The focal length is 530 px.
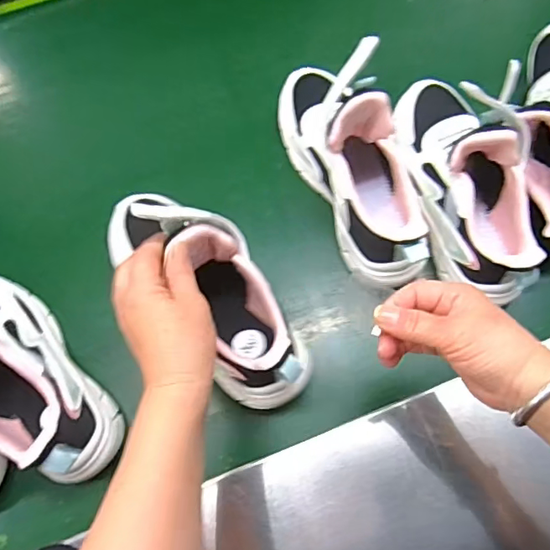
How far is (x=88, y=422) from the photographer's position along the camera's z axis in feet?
1.50

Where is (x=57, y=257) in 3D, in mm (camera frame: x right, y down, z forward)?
(-226, -16, 588)

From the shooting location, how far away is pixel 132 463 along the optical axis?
32.1cm

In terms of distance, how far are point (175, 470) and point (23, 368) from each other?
17.9 centimetres

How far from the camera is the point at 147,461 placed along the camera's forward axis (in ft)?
1.05

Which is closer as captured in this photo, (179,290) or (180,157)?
(179,290)

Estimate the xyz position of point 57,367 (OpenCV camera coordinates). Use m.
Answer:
(-0.181, 0.079, 0.464)

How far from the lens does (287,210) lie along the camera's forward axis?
556 millimetres

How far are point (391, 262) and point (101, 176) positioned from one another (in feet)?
1.06

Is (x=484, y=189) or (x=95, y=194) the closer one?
(x=484, y=189)

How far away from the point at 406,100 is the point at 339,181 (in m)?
0.14

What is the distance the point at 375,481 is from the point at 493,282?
0.668 ft

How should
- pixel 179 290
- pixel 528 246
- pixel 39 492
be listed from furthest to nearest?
pixel 39 492
pixel 528 246
pixel 179 290

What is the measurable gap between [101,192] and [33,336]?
0.18m

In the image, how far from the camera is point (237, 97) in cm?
59.9

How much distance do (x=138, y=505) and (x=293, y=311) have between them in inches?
10.10

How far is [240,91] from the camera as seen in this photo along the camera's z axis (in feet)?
1.97

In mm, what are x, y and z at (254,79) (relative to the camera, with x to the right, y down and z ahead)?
(-20, -212, 603)

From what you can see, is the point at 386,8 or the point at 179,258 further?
the point at 386,8

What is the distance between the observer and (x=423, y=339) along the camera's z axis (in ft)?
1.05

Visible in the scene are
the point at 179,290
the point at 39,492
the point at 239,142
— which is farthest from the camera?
the point at 239,142

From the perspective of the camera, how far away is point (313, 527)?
429 millimetres

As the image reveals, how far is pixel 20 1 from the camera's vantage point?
623mm
